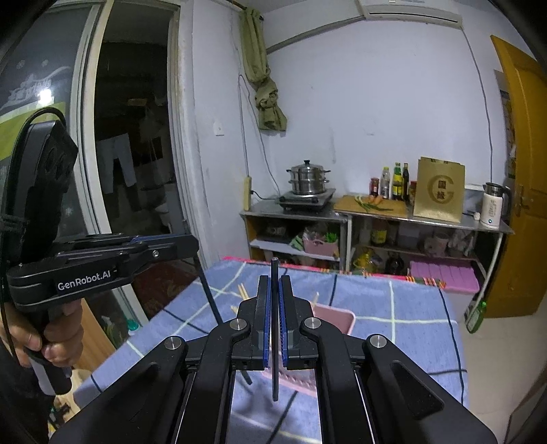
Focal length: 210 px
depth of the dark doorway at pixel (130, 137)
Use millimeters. About 2192 millimeters from the camera.
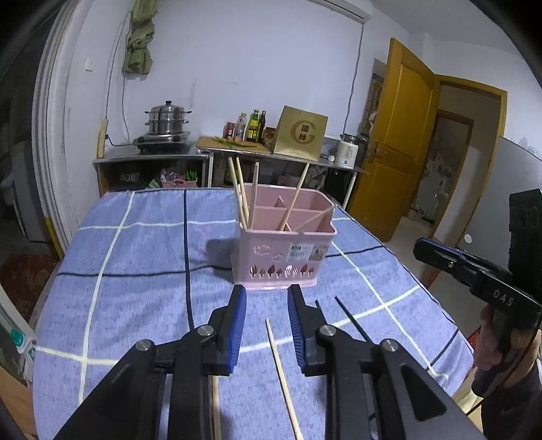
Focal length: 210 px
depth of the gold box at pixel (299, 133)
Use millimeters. About 1135 millimeters from the camera.
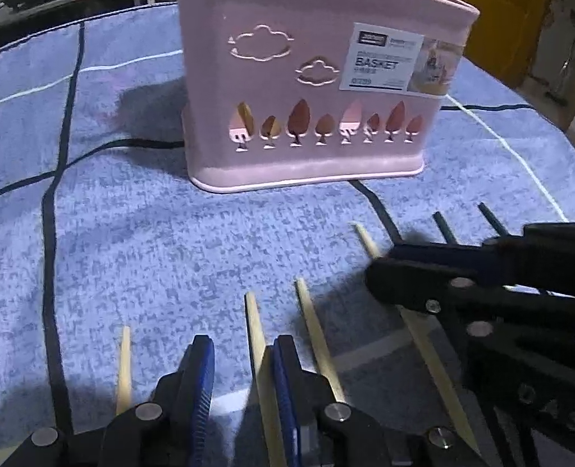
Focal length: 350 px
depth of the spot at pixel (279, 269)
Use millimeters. About 148 millimeters from the camera.
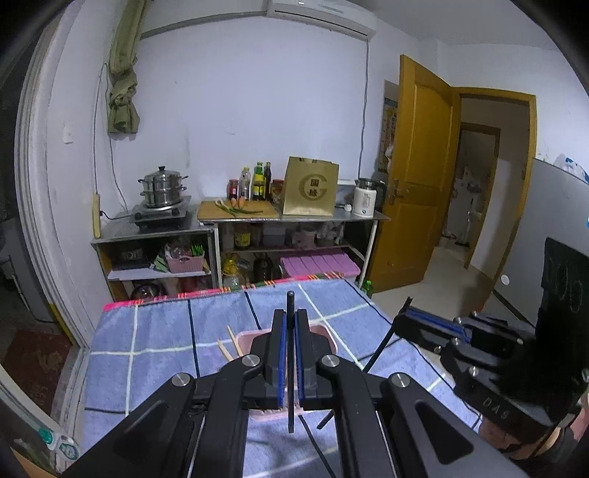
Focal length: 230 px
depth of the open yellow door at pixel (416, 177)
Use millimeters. About 1443 millimeters from the camera.
